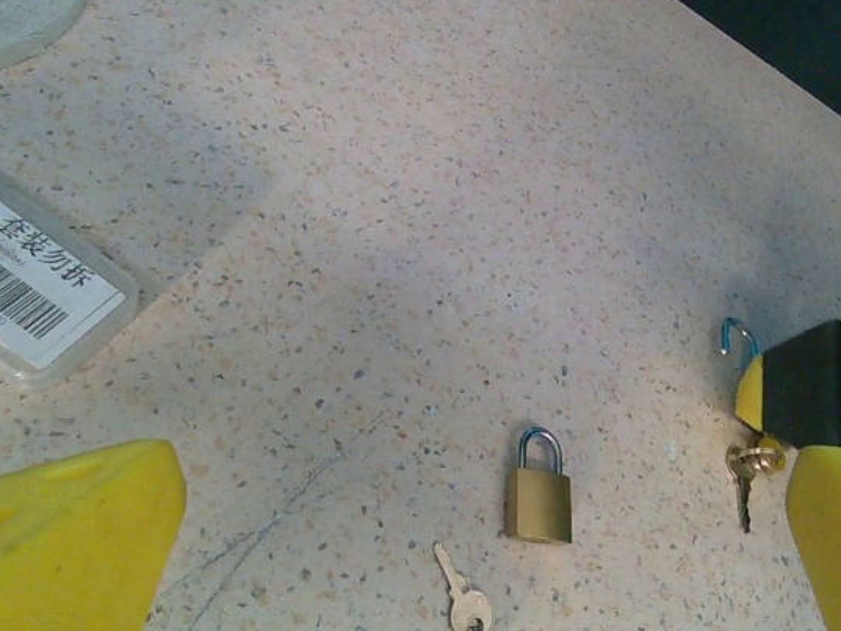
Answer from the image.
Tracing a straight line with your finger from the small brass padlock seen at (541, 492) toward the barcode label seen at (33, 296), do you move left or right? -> left
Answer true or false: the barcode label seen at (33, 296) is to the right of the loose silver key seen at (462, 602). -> false
